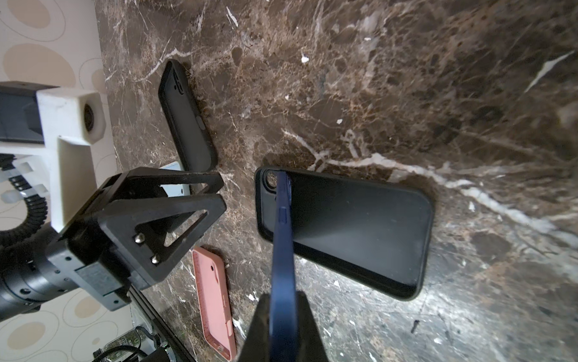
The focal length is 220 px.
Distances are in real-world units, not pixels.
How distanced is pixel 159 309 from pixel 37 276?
428 millimetres

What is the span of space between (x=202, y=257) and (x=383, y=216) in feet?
0.900

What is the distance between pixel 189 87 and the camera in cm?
27.3

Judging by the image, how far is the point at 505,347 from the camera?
124 millimetres

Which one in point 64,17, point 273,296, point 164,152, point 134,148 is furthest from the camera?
point 64,17

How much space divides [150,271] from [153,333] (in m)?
0.496

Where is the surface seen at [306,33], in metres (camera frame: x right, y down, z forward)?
(0.013, -0.109, 0.170)

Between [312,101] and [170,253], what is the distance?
0.528 ft

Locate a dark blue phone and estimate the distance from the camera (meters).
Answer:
(284, 237), 0.099 meters

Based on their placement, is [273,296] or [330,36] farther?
[330,36]

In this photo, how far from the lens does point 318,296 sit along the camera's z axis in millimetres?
201

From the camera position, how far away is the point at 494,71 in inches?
4.39

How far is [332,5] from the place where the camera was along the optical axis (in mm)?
155

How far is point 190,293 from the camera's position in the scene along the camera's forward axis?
376mm

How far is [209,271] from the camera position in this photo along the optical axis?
0.318m

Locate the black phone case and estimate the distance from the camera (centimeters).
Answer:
(359, 230), 16.3 centimeters

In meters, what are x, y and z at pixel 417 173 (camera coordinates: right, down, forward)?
(0.081, -0.005, 0.138)

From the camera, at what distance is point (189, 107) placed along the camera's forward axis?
0.867 ft

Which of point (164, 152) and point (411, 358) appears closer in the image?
point (411, 358)
